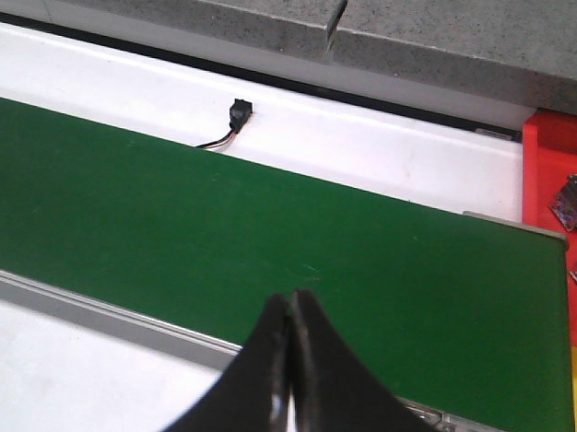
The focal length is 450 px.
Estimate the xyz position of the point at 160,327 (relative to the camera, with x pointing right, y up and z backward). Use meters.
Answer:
(-0.082, -0.072, -0.295)

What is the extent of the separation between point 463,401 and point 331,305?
0.095m

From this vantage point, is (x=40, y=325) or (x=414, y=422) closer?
(x=414, y=422)

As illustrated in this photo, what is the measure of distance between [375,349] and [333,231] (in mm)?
89

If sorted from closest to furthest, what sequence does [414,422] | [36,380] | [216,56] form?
[414,422], [36,380], [216,56]

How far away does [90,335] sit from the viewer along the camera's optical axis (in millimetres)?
355

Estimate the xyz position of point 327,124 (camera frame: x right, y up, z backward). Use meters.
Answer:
(0.043, 0.100, -0.493)

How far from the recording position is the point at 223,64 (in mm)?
545

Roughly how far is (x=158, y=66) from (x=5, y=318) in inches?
12.85

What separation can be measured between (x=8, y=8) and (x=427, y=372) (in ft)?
2.127

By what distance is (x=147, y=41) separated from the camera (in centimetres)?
54.9

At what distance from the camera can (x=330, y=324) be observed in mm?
93

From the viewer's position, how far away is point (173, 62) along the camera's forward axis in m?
0.555

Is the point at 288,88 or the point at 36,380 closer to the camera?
the point at 36,380

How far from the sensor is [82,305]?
305mm

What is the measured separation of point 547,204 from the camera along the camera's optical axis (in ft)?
1.423

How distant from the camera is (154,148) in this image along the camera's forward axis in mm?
377

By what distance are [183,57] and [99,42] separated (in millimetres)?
113

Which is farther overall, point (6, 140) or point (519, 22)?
point (519, 22)

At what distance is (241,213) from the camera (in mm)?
342

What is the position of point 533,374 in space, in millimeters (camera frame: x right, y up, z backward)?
(149, -96, -277)

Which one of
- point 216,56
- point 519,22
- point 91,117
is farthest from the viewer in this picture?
point 216,56

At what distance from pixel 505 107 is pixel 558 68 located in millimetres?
62
